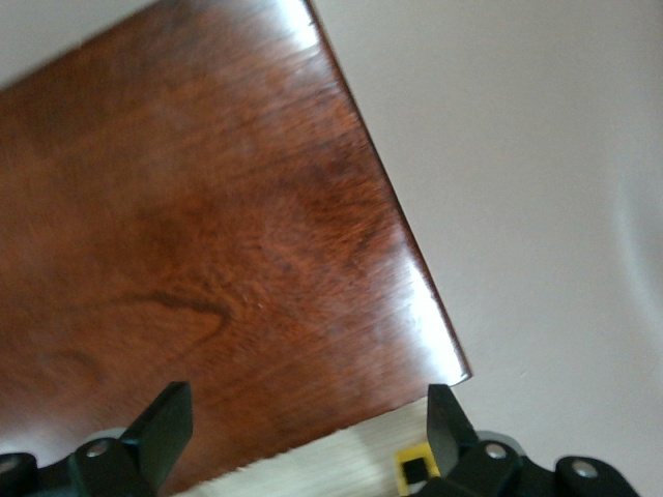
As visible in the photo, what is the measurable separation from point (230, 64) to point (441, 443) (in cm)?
19.3

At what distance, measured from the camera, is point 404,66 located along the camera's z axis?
0.40 m

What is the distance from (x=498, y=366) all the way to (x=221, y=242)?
0.39 meters

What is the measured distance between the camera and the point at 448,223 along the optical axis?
0.43 meters

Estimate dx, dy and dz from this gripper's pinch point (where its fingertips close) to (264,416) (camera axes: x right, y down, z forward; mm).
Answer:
(-33, 40, 85)

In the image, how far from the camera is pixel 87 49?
0.653ft

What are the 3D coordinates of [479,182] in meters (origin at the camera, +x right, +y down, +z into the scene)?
(0.152, -0.074, 0.423)

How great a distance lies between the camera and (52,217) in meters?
0.22

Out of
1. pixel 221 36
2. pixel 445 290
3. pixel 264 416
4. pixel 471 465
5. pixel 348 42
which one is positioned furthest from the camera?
pixel 445 290

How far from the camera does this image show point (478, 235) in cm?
43.6

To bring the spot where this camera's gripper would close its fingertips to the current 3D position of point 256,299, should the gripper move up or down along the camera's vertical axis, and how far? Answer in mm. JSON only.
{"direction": "up", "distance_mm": 36}

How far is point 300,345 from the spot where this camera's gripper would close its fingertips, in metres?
0.07

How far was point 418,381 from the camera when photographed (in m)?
0.24

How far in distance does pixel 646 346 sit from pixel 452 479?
20.16 inches

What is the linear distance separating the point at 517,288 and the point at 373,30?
1.026 feet

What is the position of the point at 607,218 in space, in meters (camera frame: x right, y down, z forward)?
(0.296, -0.037, 0.432)

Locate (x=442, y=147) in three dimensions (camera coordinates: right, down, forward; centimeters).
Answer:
(11.2, -10.9, 41.5)

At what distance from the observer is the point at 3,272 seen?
226 mm

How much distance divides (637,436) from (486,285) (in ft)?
0.93

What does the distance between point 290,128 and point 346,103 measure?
0.03m

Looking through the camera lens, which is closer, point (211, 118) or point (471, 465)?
point (471, 465)

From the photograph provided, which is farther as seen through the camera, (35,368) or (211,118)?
(35,368)

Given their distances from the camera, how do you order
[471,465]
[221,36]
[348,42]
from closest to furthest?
1. [471,465]
2. [221,36]
3. [348,42]

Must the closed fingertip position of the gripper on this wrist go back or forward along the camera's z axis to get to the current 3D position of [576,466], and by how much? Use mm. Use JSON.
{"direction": "back", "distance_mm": 67}

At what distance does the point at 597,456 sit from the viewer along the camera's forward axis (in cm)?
50.1

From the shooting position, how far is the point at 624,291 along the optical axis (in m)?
0.45
